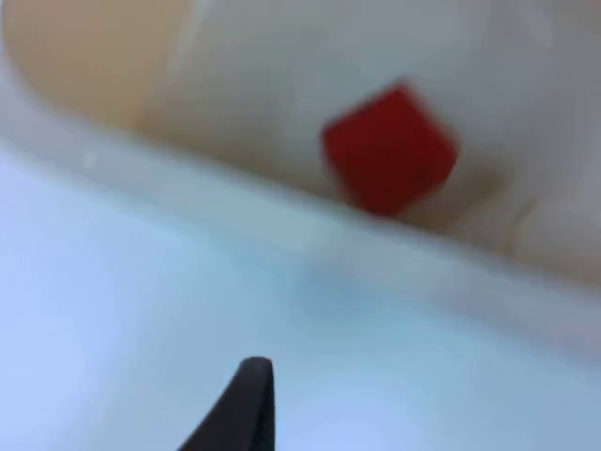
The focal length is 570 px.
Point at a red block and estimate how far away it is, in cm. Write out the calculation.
Location: (389, 150)
Endpoints: (341, 183), (436, 122)
Size in pixels = √((436 - 341)² + (183 - 122)²) = 113 px
Real size ≈ 5.6 cm
Depth = focal length × real size / size in pixels = 570 × 5.6 / 113 = 28.2 cm
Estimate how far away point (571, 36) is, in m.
0.33
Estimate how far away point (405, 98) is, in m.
0.29
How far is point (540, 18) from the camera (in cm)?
33.3
